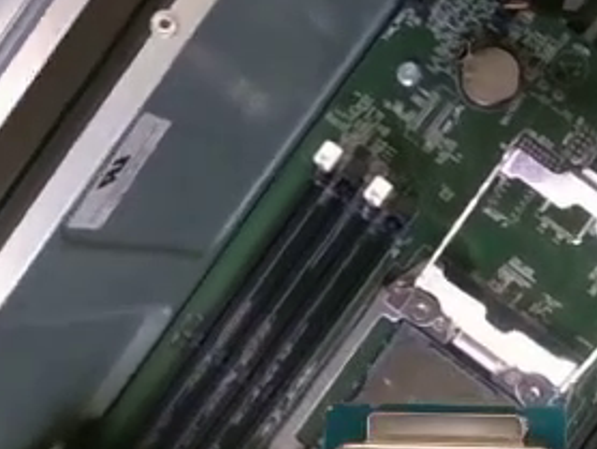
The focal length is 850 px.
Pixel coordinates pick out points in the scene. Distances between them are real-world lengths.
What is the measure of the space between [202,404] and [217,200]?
7.7 centimetres

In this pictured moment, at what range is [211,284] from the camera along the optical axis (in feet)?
0.982

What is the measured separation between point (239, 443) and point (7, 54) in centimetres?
17.7

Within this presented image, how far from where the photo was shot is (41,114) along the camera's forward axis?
0.153 metres

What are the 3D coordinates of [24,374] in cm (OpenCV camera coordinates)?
(-7.2, 4.0, 22.9)

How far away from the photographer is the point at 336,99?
11.70 inches

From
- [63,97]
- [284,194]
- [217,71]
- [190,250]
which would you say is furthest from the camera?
[284,194]

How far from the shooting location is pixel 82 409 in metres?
0.294

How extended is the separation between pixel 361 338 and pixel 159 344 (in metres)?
0.071

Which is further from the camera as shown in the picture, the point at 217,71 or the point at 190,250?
the point at 190,250

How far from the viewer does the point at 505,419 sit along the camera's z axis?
160mm

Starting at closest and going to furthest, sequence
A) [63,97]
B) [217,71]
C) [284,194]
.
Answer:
[63,97] < [217,71] < [284,194]

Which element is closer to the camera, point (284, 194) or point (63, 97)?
point (63, 97)

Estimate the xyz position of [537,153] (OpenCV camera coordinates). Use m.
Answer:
(0.082, -0.024, 0.284)

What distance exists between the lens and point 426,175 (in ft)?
0.952

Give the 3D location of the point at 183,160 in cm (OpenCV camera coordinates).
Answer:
(-2.9, -1.6, 21.9)

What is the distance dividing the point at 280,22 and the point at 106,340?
0.386 feet

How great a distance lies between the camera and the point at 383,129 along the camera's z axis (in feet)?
0.962

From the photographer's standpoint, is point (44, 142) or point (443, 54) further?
point (443, 54)

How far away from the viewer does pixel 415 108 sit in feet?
0.958

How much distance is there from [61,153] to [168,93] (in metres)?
0.039

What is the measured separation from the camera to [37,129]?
15.3cm

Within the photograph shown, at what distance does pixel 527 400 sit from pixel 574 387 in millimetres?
18
